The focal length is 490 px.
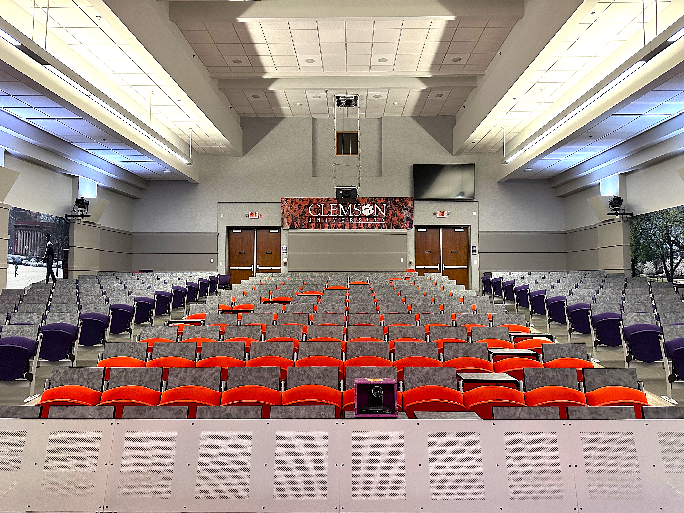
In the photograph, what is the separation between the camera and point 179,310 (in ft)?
40.4

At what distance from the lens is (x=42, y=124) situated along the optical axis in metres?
10.7

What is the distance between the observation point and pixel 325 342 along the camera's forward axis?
564 centimetres

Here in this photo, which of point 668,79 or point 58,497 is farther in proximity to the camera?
point 668,79

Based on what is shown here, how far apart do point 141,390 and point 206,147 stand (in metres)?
13.6

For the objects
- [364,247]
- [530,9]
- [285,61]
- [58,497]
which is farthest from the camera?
[364,247]

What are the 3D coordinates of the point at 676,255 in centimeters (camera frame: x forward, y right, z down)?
(1243, 849, -2)

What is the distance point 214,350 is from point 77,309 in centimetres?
410

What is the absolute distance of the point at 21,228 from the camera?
1230 cm

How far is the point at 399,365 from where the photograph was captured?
5.13 meters

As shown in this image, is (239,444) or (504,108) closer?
(239,444)

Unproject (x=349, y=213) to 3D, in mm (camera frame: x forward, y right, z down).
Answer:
(17609, 271, -1533)

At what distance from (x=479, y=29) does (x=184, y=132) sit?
29.1 ft

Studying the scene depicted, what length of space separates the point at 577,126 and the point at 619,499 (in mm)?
10261

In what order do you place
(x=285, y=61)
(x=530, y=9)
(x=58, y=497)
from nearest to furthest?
(x=58, y=497) → (x=530, y=9) → (x=285, y=61)

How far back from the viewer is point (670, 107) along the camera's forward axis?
9594 millimetres

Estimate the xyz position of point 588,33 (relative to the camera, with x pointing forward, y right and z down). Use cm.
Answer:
(902, 453, -410)

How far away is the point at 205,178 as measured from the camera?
1769 centimetres

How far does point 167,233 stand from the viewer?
17953 millimetres

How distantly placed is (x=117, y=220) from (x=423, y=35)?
11.8 meters

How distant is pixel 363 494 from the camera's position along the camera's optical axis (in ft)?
9.46

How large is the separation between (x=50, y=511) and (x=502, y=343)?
4985 mm

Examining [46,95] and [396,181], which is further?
[396,181]
